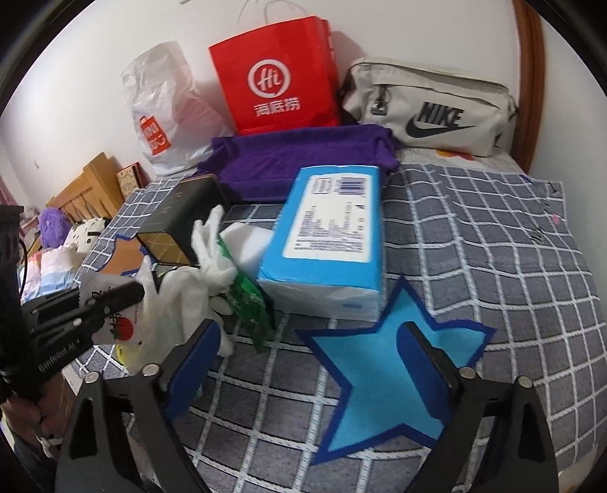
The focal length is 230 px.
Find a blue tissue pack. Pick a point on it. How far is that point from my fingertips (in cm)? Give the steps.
Where the fingertips would meet: at (310, 322), depth ~ 12.9 cm
Blue tissue pack: at (321, 264), depth ~ 16.5 cm
Ahead = object depth - fingertip depth = 16.5 - 12.9 = 3.6 cm
Right of the fingertips ~ 0.8 cm
Down from the fingertips ~ -3.2 cm
Total distance = sqrt(ahead**2 + right**2 + down**2) = sqrt(3.6**2 + 0.8**2 + (-3.2)**2) = 4.9 cm
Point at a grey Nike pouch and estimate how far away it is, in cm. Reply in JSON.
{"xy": [431, 107], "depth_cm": 31.1}
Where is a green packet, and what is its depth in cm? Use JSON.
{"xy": [245, 297], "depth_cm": 18.4}
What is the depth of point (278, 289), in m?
0.176
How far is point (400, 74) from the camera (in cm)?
30.0
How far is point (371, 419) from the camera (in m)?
0.132
